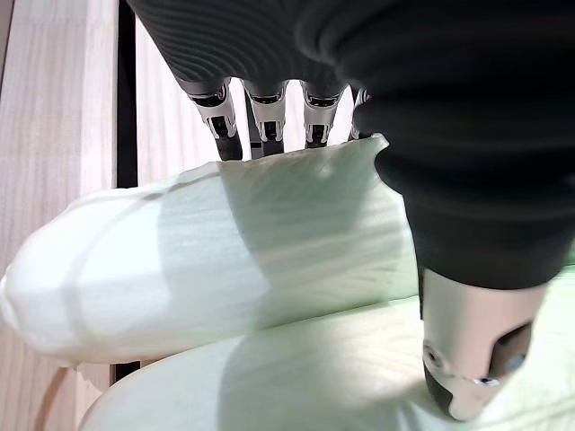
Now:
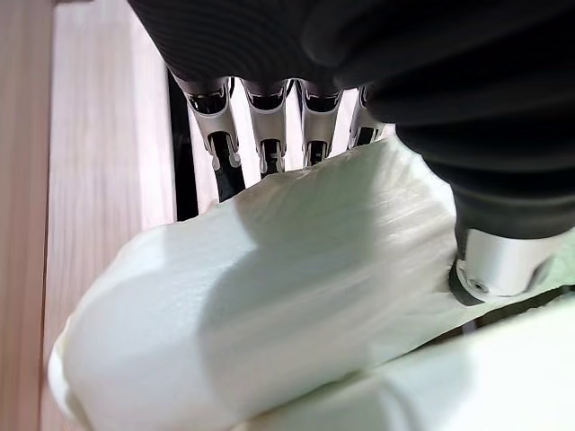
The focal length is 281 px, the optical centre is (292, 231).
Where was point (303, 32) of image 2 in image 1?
on the gripper
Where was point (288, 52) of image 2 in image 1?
on the gripper
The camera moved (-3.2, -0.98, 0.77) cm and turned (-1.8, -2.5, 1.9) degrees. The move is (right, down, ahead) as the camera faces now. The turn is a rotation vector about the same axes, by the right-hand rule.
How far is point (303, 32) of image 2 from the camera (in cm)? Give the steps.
In image 1: it moves with the camera, so can't triangulate
Depth by eye ≈ 5.8 cm
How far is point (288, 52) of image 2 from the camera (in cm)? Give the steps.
In image 1: it moves with the camera, so can't triangulate
Depth by eye ≈ 6.7 cm
